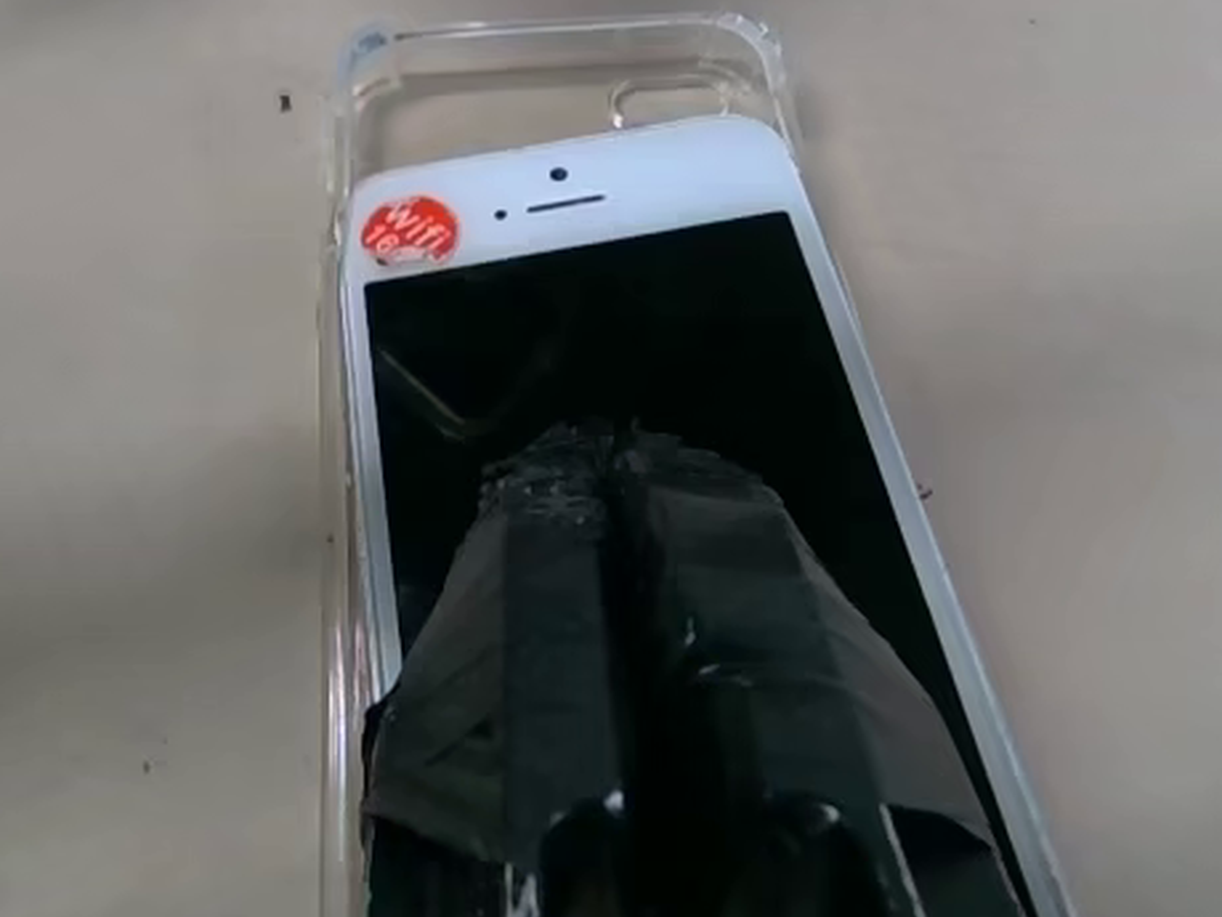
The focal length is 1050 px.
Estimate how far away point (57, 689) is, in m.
0.105
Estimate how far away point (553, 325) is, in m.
0.119
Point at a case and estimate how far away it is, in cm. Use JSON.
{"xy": [434, 94], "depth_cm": 13.9}
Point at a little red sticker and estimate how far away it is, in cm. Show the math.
Pixel: (410, 227)
Opposite edges: (365, 229), (458, 229)
Size in the image = 458 − 365 = 93 px
Real size ≈ 1.1 cm
Depth = focal length × real size ÷ size in the image = 1050 × 1.1 ÷ 93 = 12.4 cm
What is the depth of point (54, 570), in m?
0.110
